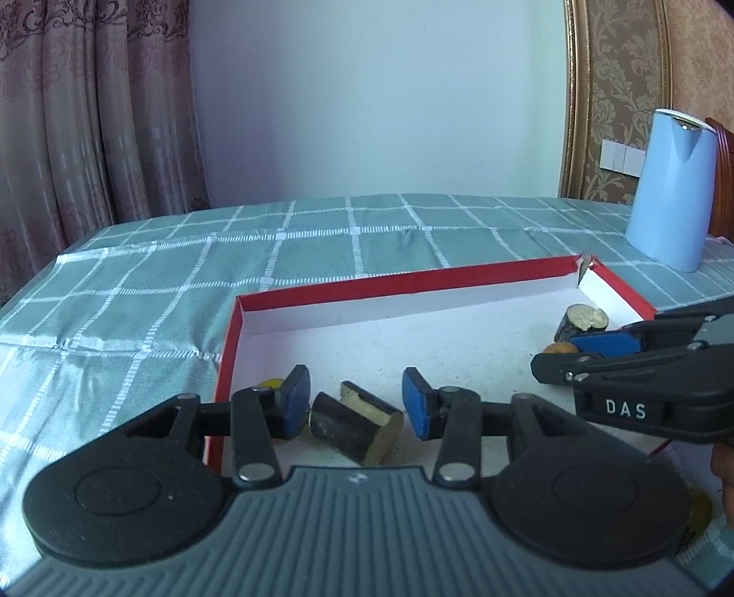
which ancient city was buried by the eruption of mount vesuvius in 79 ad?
pompeii was buried by that eruption, along with nearby towns like herculaneum.
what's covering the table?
the table is covered with a grayish-green cloth with white crossing lines.
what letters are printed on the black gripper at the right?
it has the letters das printed on it in white.
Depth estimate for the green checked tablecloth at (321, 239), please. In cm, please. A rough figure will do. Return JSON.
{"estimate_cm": 40}
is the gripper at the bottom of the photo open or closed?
it's open, with a gap between its two blue-padded fingers.
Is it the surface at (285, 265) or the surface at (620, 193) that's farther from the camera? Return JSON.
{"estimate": "surface at (620, 193)"}
